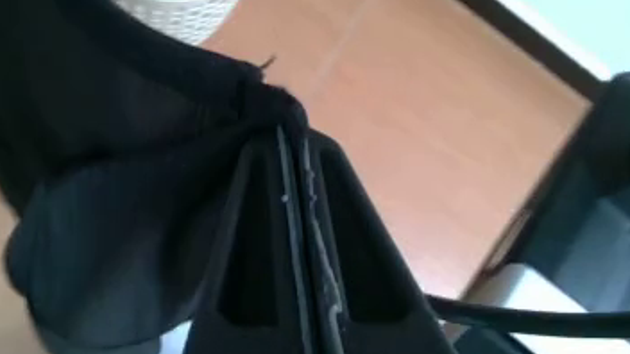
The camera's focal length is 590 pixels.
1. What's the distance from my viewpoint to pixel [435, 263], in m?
1.414 metres.
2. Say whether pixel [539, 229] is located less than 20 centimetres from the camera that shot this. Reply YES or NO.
NO.
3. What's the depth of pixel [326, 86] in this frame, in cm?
144.2 centimetres.
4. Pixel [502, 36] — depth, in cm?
165.4 centimetres.
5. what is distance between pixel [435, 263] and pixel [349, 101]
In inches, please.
17.3 inches.
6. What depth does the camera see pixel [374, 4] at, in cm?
155.2 centimetres.
